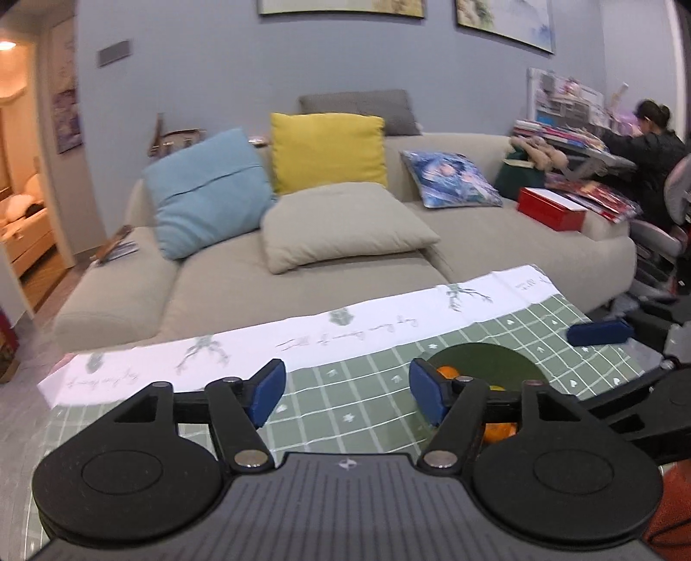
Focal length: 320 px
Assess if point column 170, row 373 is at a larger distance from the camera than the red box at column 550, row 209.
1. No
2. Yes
1. No
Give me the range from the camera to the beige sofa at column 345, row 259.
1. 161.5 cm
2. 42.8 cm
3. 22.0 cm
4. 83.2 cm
4. 83.2 cm
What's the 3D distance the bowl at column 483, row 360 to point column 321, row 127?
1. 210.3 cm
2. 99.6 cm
2. 99.6 cm
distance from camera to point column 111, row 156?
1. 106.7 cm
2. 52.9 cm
1. 106.7 cm
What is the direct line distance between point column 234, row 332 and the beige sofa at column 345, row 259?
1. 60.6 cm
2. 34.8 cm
2. 34.8 cm
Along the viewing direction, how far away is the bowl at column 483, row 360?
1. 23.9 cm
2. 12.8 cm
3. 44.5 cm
3. 44.5 cm
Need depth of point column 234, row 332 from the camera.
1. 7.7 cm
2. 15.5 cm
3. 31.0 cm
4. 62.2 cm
4. 62.2 cm
